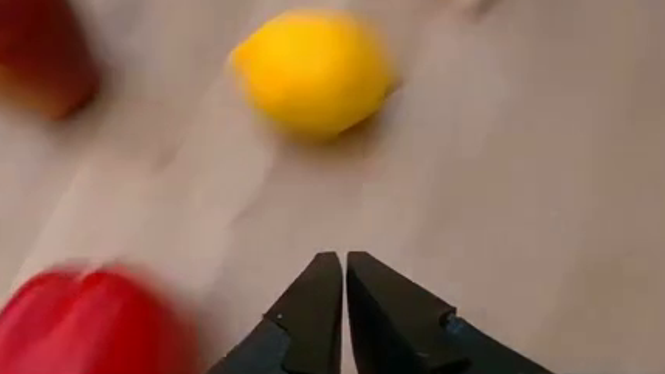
If the red pepper were picked up and set down at the yellow lemon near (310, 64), which way would it have moved across the image: left or right?
=> Right
Should the gripper go down or up in the frame to narrow its gap to the yellow lemon?
=> Up
Toward the red pepper, does the yellow lemon need to move up or down in the image?
=> Down
